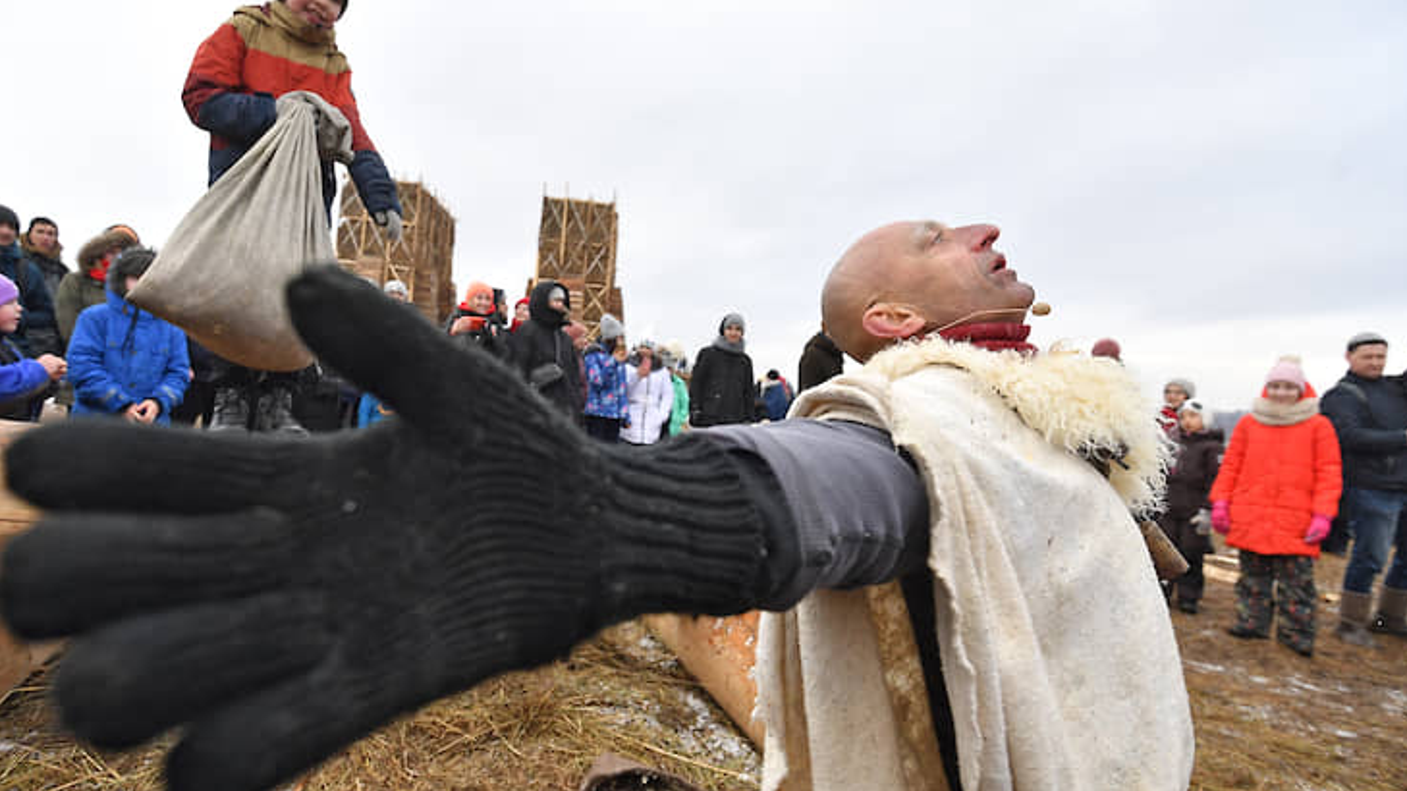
Euclidean distance the camouflage trousers at pixel column 1278, row 593 to the wooden log at pixel column 718, row 660 (metres) = 2.45
the camouflage trousers camera distance (metres) = 3.05
the camouflage trousers est. width (metres) = 0.33
